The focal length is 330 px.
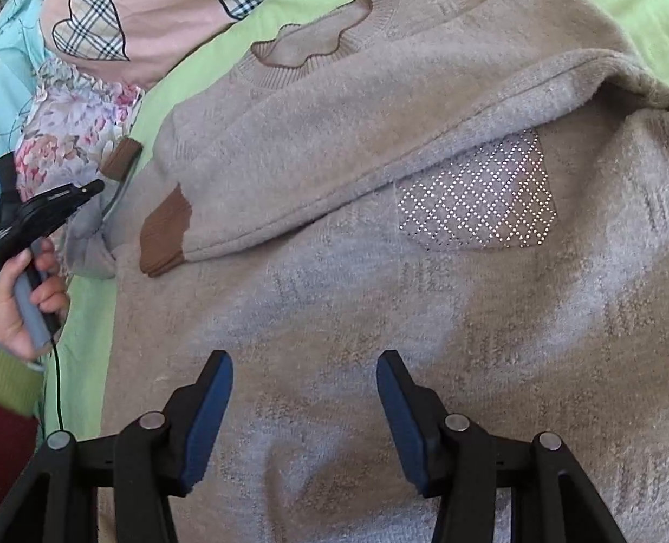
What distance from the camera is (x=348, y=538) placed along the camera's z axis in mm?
100

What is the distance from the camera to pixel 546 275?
11.2cm

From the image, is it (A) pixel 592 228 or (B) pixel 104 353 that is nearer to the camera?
(A) pixel 592 228

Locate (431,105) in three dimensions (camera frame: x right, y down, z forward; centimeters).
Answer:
(6.1, -10.0, 18.2)

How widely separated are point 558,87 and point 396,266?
117 millimetres

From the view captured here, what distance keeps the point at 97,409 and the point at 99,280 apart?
0.185m

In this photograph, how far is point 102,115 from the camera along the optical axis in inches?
18.89

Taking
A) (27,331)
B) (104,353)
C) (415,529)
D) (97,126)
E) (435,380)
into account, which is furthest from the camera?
(97,126)

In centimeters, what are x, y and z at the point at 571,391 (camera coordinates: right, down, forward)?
(8.6, 4.2, 9.3)

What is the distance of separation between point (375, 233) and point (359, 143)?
0.240 ft

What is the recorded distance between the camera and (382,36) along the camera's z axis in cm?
21.4

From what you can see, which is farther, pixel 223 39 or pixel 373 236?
pixel 223 39

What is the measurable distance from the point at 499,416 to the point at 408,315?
0.059 m

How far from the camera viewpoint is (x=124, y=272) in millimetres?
297

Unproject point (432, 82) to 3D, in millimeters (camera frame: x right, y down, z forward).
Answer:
(65, -121, 185)

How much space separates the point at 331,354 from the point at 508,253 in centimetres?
9.3

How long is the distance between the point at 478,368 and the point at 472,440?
51mm

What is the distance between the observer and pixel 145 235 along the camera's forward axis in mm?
299

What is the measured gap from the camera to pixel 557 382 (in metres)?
0.098

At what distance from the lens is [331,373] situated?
0.494ft

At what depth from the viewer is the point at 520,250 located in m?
0.129

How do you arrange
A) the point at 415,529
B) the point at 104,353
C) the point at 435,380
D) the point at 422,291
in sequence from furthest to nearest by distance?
the point at 104,353, the point at 422,291, the point at 435,380, the point at 415,529

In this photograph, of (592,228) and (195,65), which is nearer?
(592,228)
